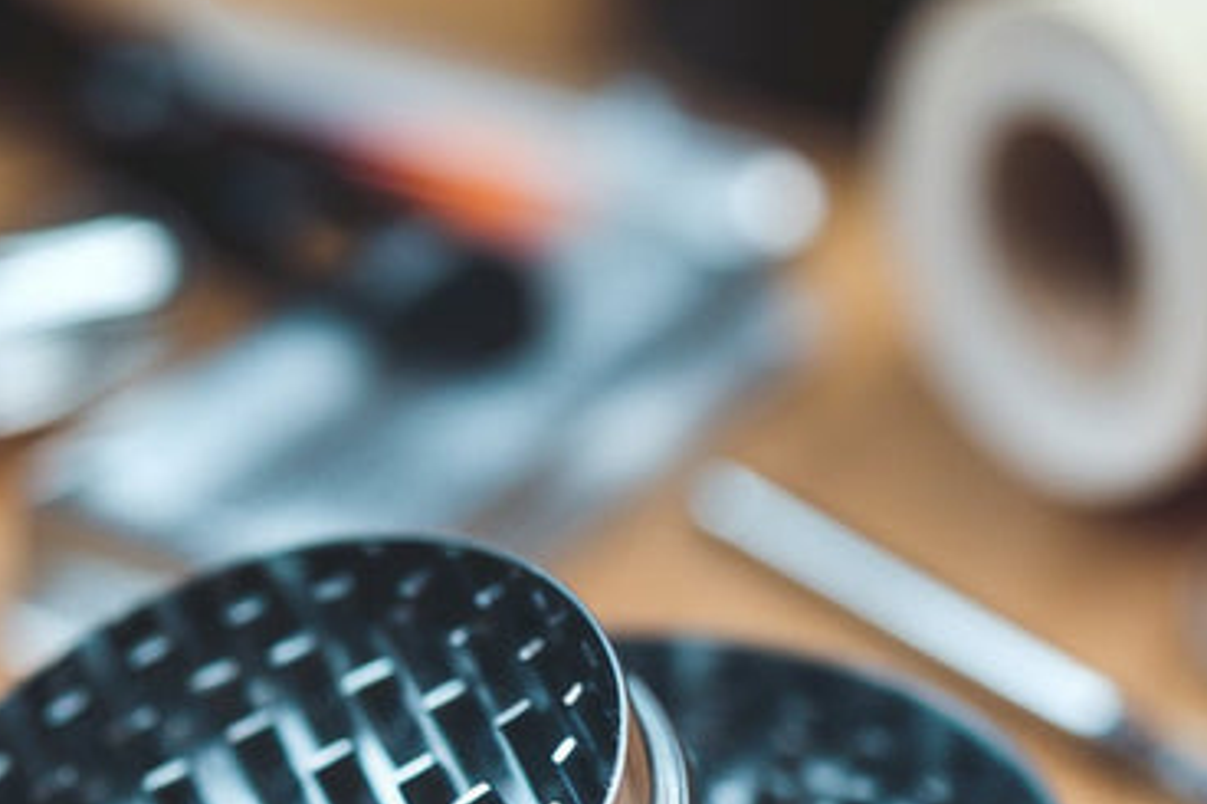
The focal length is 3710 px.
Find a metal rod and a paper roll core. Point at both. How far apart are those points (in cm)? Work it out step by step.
Metal rod: at (975, 641), depth: about 33.0 cm
Paper roll core: at (1064, 241), depth: about 35.8 cm
Difference in the image plane: about 4.2 cm
Depth difference = 35.8 - 33.0 = 2.8 cm
Total distance = sqrt(difference in the image plane^2 + depth difference^2) = sqrt(4.2^2 + 2.8^2) = 5.0 cm
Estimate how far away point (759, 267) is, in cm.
37.3
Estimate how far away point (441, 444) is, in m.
0.35
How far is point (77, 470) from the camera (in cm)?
34.3
